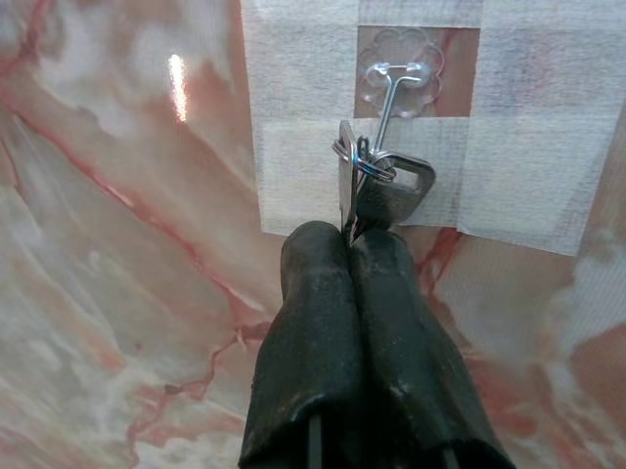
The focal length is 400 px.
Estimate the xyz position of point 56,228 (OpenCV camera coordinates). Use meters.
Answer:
(-0.122, -0.002, 0.185)

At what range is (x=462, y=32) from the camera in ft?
0.324

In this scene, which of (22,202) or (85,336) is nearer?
(22,202)

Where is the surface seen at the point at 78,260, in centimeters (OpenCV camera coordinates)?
(-11.5, 1.4, 19.2)

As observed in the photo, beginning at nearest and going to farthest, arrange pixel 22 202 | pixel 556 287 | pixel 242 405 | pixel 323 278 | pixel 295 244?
pixel 323 278 → pixel 295 244 → pixel 556 287 → pixel 22 202 → pixel 242 405

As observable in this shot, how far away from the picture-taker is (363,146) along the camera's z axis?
0.376 feet

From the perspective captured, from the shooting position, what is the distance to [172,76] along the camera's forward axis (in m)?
0.128

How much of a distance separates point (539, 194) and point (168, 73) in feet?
0.390

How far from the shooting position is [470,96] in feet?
0.343

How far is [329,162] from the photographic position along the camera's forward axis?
12.4 cm

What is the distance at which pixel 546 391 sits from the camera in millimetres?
146

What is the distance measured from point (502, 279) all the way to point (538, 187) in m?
0.033

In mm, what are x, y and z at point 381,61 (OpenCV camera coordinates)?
(18, -46, 107)

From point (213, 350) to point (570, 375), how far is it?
15.2cm

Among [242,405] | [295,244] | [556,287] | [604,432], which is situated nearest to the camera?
[295,244]

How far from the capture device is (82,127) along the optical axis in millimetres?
151

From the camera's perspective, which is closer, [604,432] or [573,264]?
[573,264]

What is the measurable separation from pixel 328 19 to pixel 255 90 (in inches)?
1.17

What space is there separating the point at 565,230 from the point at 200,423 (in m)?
0.219

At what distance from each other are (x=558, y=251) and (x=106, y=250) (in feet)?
0.594

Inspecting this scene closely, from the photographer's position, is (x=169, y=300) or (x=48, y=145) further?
(x=169, y=300)

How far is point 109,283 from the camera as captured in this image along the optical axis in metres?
0.194

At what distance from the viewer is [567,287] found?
12.3 centimetres
